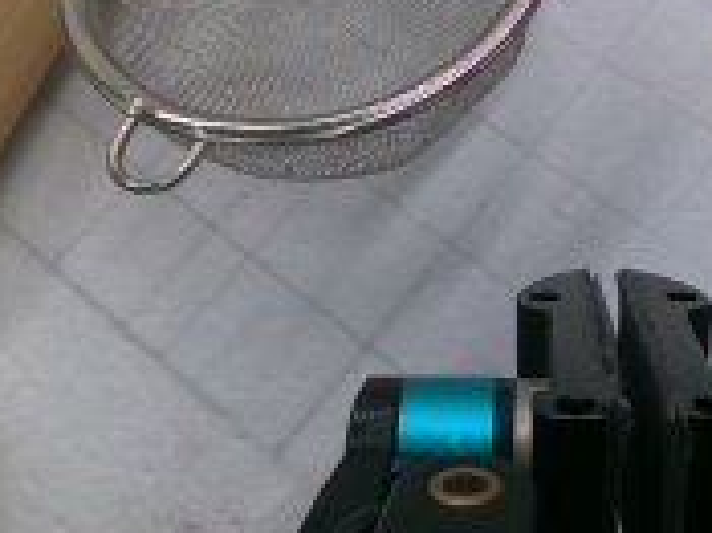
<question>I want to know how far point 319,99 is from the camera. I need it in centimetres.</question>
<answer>About 14.7 cm</answer>
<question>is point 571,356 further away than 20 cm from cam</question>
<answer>No</answer>
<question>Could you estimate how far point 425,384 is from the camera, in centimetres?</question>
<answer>About 8.5 cm</answer>
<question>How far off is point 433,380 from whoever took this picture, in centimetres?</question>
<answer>About 8.5 cm</answer>
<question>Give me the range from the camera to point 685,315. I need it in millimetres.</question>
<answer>About 87 mm</answer>
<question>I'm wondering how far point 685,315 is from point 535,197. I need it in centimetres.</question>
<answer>About 5.1 cm</answer>
